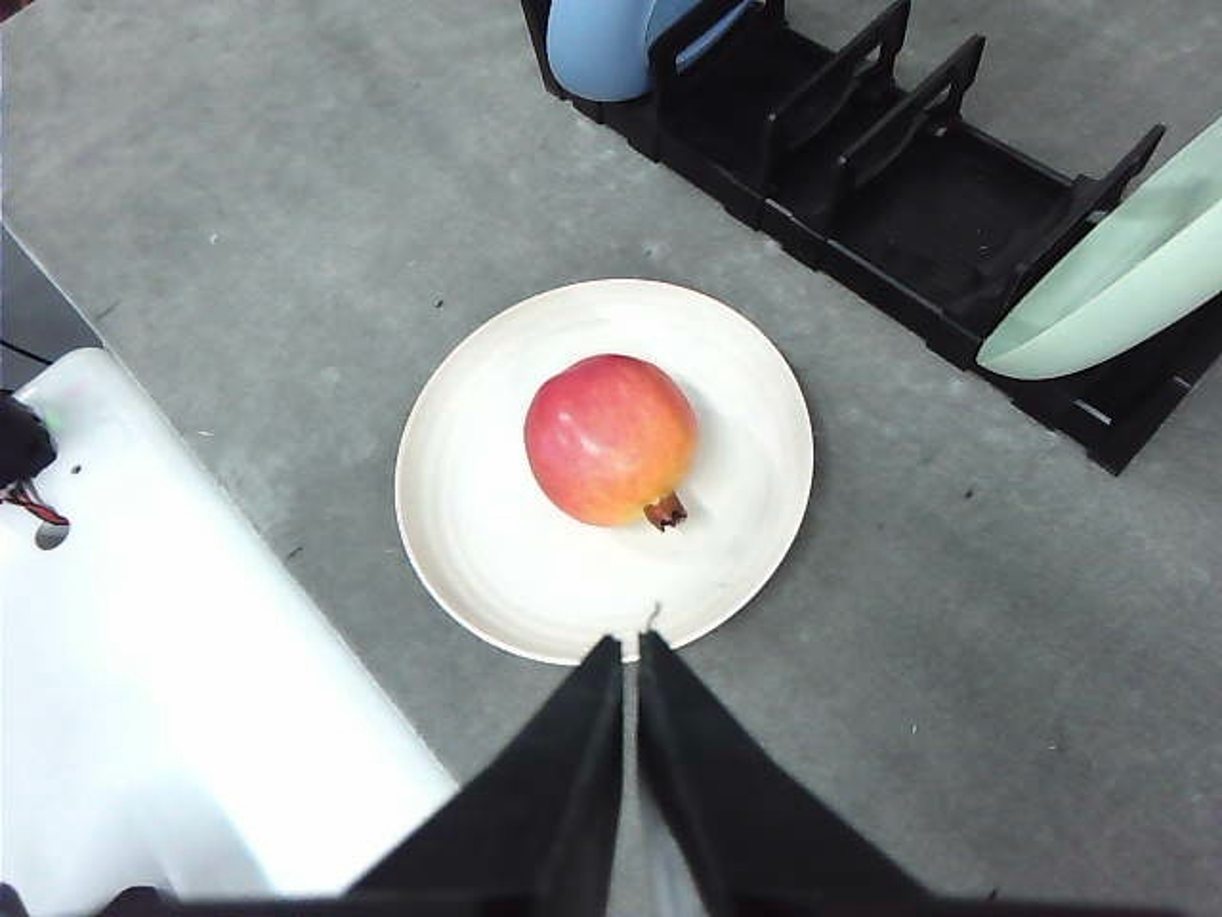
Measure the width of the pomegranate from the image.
About 7.6 cm, judging by the image.

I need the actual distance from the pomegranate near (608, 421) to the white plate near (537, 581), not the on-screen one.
That's roughly 9.0 cm.

